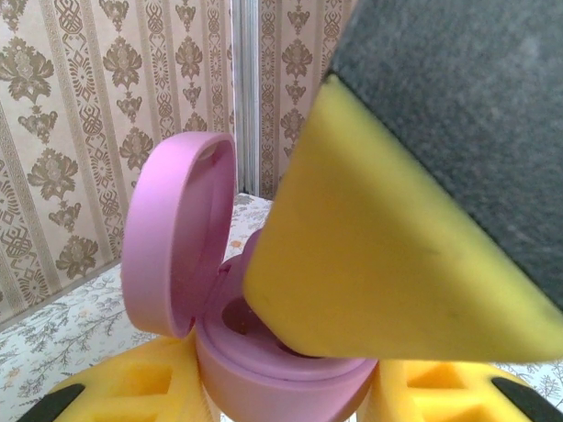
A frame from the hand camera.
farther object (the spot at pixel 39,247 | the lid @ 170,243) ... spot at pixel 39,247
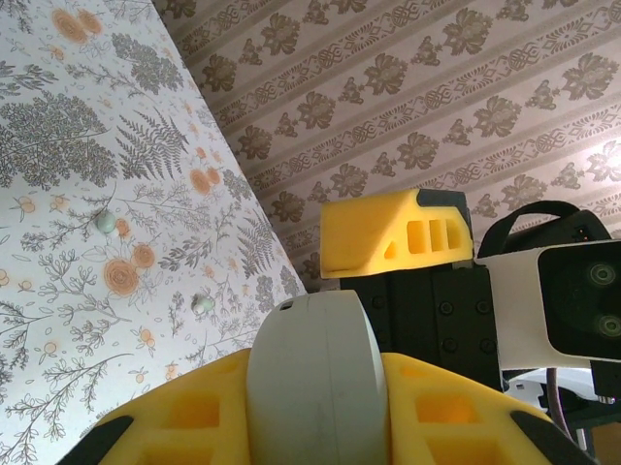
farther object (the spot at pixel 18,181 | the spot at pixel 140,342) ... spot at pixel 140,342
